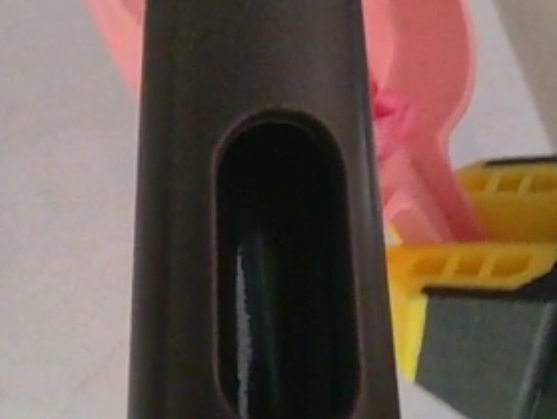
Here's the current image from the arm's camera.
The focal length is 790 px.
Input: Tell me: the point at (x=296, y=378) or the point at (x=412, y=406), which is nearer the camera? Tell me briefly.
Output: The closer one is the point at (x=296, y=378).
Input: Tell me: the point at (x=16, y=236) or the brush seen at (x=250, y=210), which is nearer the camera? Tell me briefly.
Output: The closer one is the brush seen at (x=250, y=210).
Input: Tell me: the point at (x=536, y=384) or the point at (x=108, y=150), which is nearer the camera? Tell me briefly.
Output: The closer one is the point at (x=536, y=384).
